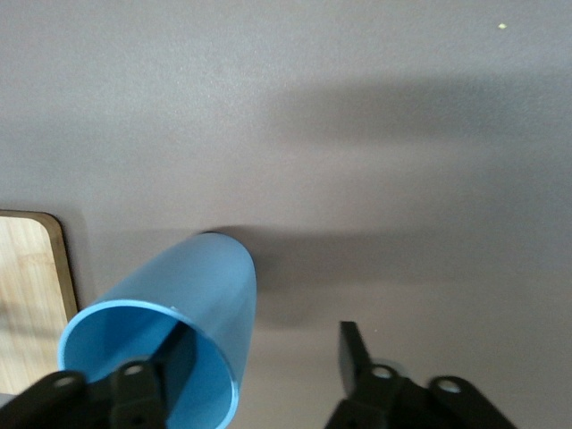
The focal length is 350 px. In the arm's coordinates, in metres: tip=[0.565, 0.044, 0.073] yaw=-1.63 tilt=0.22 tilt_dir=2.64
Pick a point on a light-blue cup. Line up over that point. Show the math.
Light-blue cup: pixel (184, 313)
Where the gripper would land: (284, 276)
Gap right in the image ≈ -0.027 m
Gap up in the image ≈ 0.034 m, ignoring height (the point only appears below the landing spot because of the viewpoint)
Image right, in the arm's axes = (cos(yaw), sin(yaw)) = (cos(-1.63), sin(-1.63)) = (-0.059, -0.998)
Image up, in the arm's axes = (-sin(yaw), cos(yaw)) = (0.998, -0.059)
Move = gap right × image right + gap up × image up = -0.027 × (-0.059, -0.998) + 0.034 × (0.998, -0.059) = (0.036, 0.025) m
Goal = tip + move = (0.565, 0.044) + (0.036, 0.025) = (0.601, 0.069) m
Distance to move = √(0.036² + 0.025²) = 0.044 m
Lined up already (within 0.02 m)? 0.044 ≥ 0.02, so no
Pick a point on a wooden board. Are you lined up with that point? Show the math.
Wooden board: pixel (27, 285)
Where the gripper would land: (284, 276)
Gap right in the image ≈ -0.186 m
Gap up in the image ≈ -0.007 m
Image right, in the arm's axes = (cos(yaw), sin(yaw)) = (cos(-1.63), sin(-1.63)) = (-0.059, -0.998)
Image up, in the arm's axes = (-sin(yaw), cos(yaw)) = (0.998, -0.059)
Move = gap right × image right + gap up × image up = -0.186 × (-0.059, -0.998) + (-0.007) × (0.998, -0.059) = (0.004, 0.186) m
Goal = tip + move = (0.565, 0.044) + (0.004, 0.186) = (0.569, 0.230) m
Distance to move = √(0.004² + 0.186²) = 0.186 m
Lined up (within 0.02 m)? 0.186 ≥ 0.02, so no
